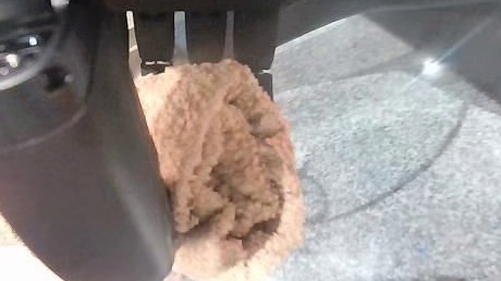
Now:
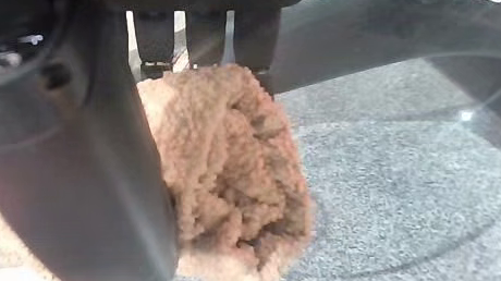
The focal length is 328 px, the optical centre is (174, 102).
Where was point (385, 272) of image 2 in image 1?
[356, 211]
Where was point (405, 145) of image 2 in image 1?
[360, 98]
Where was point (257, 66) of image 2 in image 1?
on the gripper
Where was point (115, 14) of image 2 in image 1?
on the gripper
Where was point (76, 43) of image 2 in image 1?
on the gripper
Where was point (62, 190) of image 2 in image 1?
on the gripper
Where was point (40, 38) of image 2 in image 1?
on the gripper
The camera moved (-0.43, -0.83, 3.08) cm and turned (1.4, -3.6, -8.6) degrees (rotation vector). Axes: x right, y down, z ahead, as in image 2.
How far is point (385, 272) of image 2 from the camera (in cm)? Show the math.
Match in image 1: (356, 211)
Lens distortion: small
With the camera's turn undone = (356, 211) rotated by (-1.4, 3.6, 8.6) degrees = (366, 253)
Disparity in x = 366 - 385 = -19 px
Pixels from centre = 366 - 174 = 192 px
Depth = (focal length × move right - pixels from centre × move ahead) / disparity = (328 × (-0.43) - 192 × 3.08) / (-19) = (-141.04 - 591.36) / (-19) = -732.4 / (-19) = 38.5 cm
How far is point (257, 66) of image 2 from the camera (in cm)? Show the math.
Match in image 1: it moves with the camera, so can't triangulate
Estimated depth ≈ 11.5 cm
